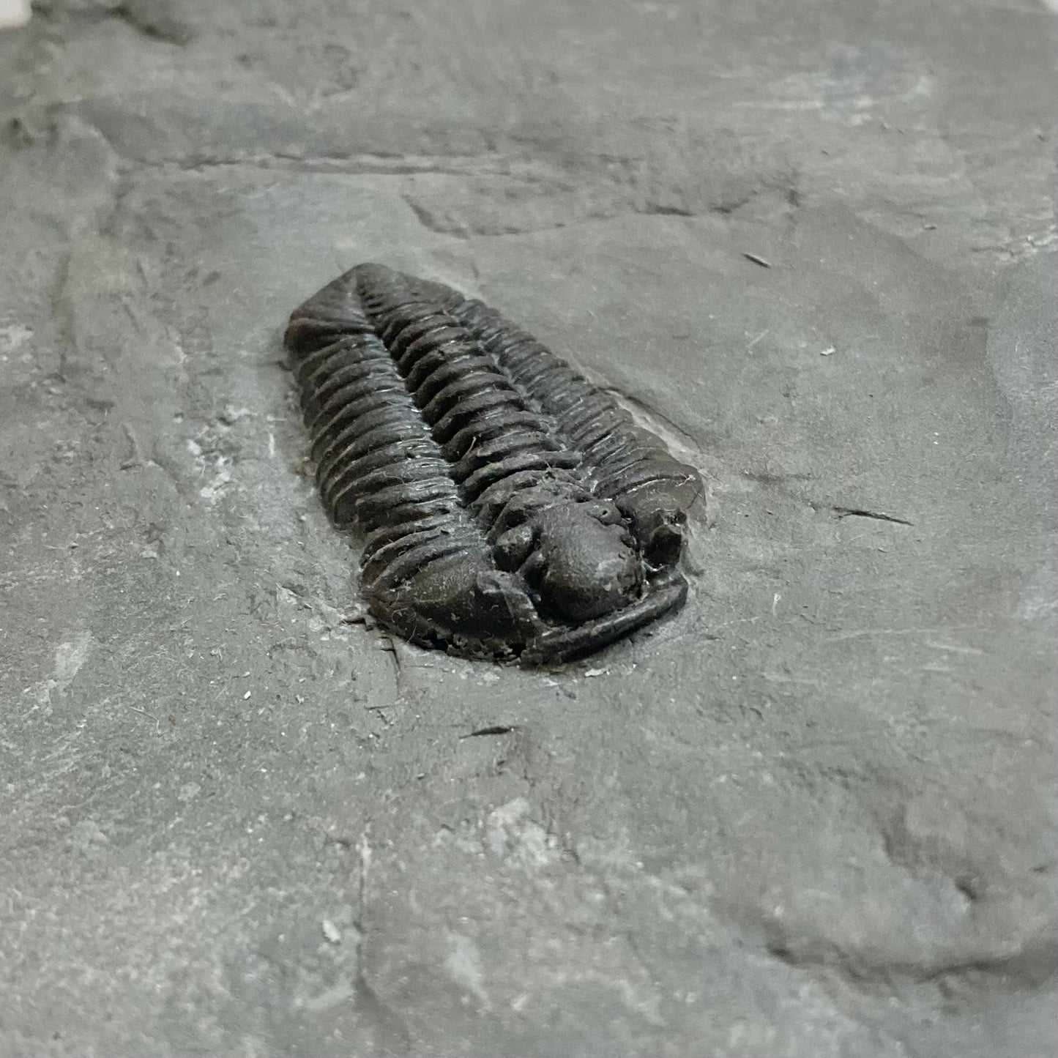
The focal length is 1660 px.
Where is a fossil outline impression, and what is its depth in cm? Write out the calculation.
Position in the image: (482, 474)
Edge pixels: (304, 302), (640, 627)
Size in pixels = √((640 − 304)² + (627 − 302)²) = 467 px
Physical size ≈ 3.1 cm
Depth = focal length × physical size / size in pixels = 1660 × 3.1 / 467 = 11.0 cm
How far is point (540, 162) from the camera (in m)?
0.139
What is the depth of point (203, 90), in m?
0.147
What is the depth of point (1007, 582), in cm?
10.4
